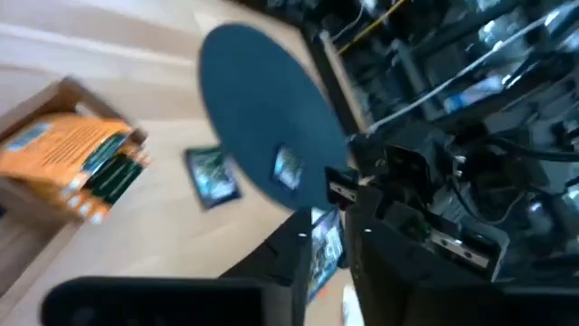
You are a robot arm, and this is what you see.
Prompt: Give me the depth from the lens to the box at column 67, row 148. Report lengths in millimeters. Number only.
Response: 196

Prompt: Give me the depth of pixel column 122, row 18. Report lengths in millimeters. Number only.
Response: 347

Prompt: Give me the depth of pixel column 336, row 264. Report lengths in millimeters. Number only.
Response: 487

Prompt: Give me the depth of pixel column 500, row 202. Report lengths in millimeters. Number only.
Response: 273

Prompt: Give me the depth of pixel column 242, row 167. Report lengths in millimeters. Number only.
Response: 408

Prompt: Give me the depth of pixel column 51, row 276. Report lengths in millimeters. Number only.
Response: 216

